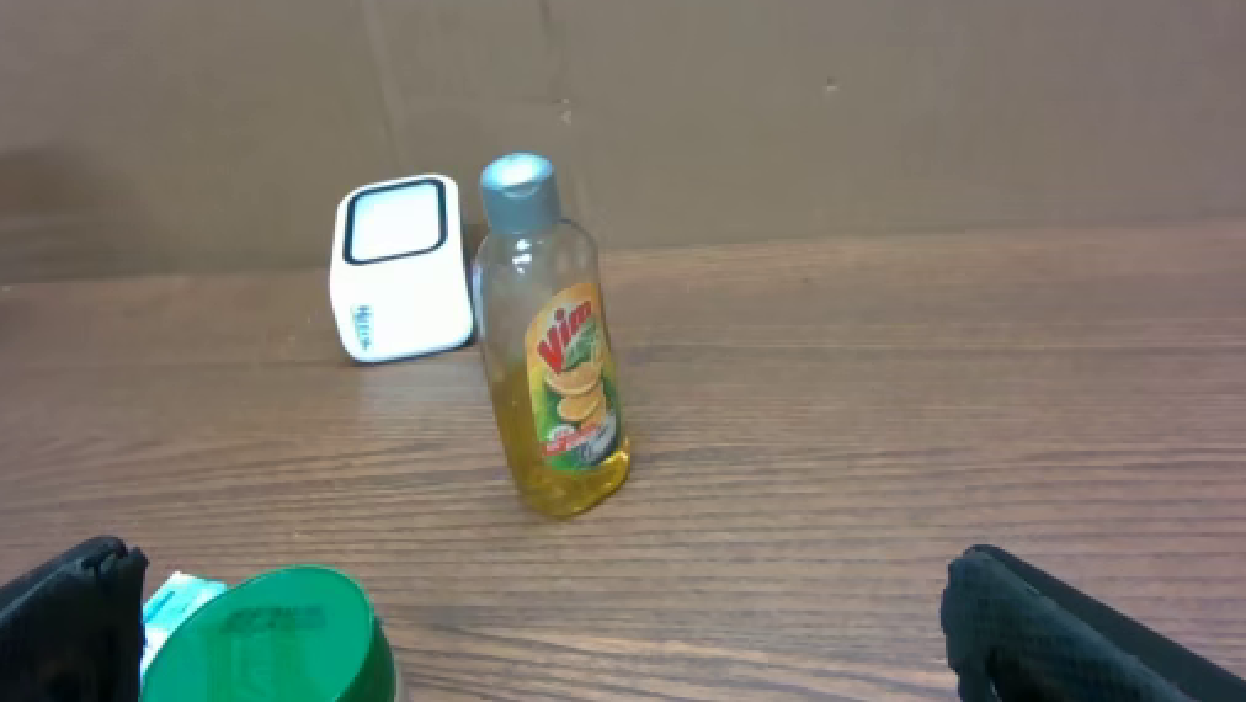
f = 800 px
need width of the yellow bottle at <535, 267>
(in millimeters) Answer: About 55 mm across.
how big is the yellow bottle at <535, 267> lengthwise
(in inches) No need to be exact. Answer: I'd guess 6 in.
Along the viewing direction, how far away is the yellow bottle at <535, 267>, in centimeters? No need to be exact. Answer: Maybe 33 cm.
